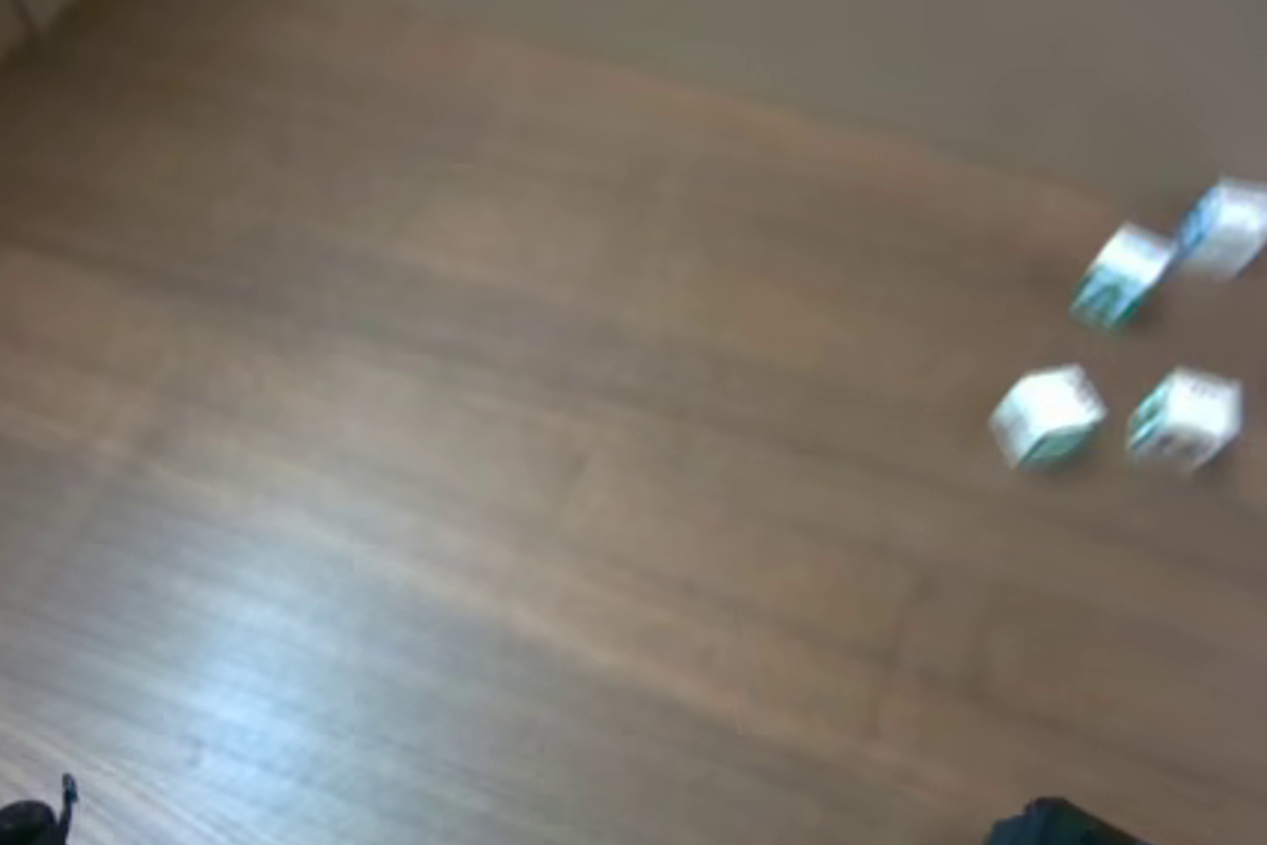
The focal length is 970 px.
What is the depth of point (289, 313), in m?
0.519
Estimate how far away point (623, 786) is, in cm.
39.3
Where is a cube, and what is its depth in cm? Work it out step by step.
Pixel: (1051, 415)
Edges: (1026, 375), (1067, 457)
Size in pixels = sqrt((1067 - 1026)**2 + (457 - 375)**2) = 92 px
Real size ~ 4.5 cm
Distance from the camera = focal length * real size / size in pixels = 970 * 4.5 / 92 = 47.4 cm
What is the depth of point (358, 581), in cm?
44.0
